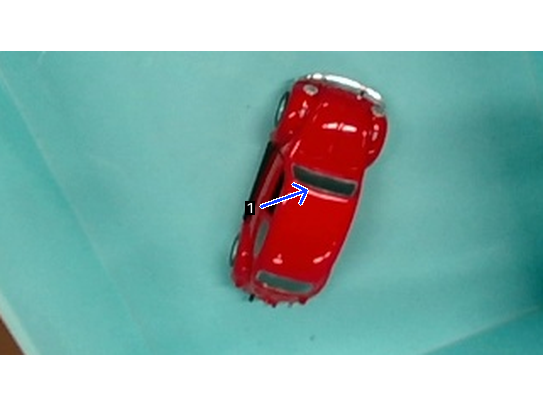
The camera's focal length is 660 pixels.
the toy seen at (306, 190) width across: 5 centimetres
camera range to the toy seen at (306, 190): 28 centimetres
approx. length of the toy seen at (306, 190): 11 centimetres
